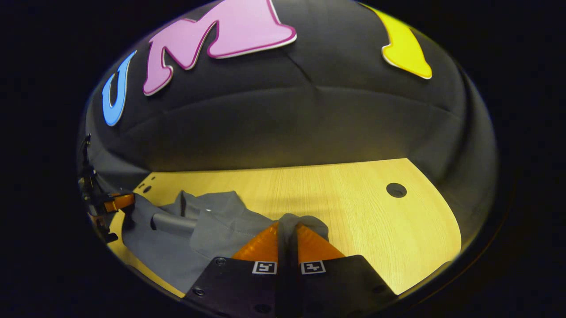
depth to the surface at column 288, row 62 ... 17 centimeters.
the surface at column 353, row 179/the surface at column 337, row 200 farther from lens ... The surface at column 353, row 179.
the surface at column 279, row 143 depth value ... 31 centimeters.
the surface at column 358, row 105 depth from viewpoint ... 22 centimeters.
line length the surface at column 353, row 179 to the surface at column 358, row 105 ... 19 centimeters.
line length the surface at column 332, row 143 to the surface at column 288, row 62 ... 21 centimeters.
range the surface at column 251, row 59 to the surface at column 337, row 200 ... 33 centimeters.
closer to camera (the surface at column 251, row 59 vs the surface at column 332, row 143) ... The surface at column 251, row 59.
